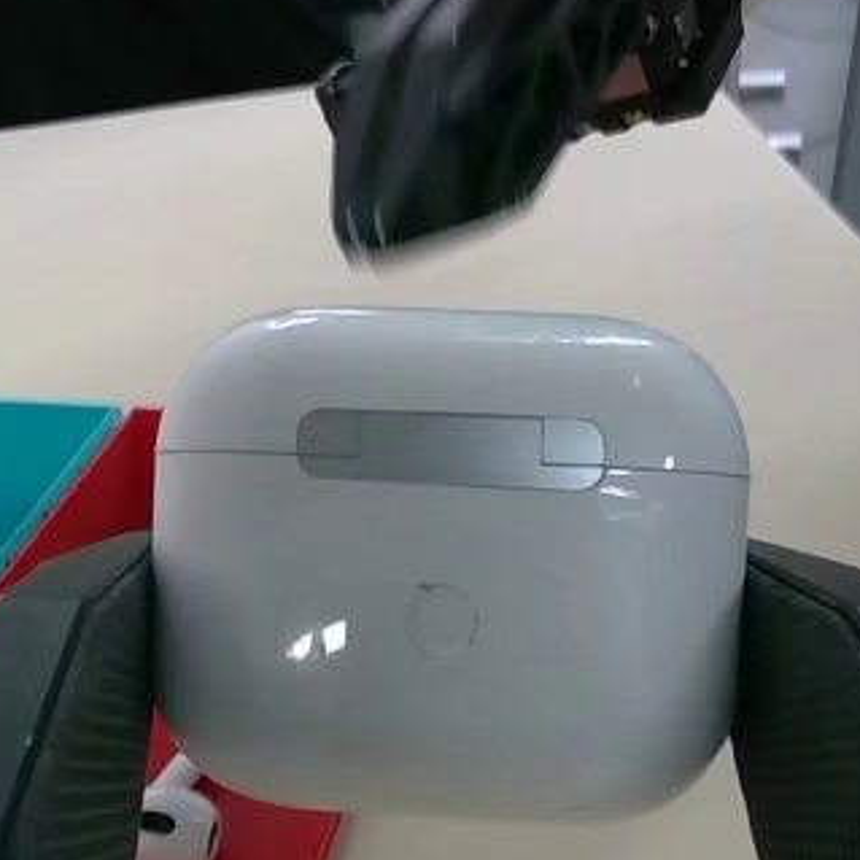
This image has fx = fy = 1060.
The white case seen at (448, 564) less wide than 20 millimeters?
no
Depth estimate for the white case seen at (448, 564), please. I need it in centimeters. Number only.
8.9
